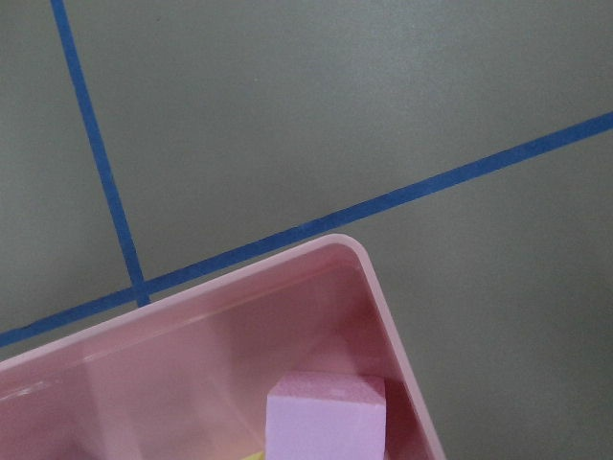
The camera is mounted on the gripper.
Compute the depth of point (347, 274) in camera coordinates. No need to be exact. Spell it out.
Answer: Eleven inches.
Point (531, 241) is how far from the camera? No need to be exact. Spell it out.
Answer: Eleven inches.
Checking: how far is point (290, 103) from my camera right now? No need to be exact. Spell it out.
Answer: Twelve inches.
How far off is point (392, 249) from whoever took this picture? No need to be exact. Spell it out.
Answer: Eleven inches.
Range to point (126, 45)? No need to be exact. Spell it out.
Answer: Thirteen inches.
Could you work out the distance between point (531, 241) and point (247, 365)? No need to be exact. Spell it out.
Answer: Eight inches.
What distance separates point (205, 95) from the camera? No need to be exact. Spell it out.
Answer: Thirteen inches.
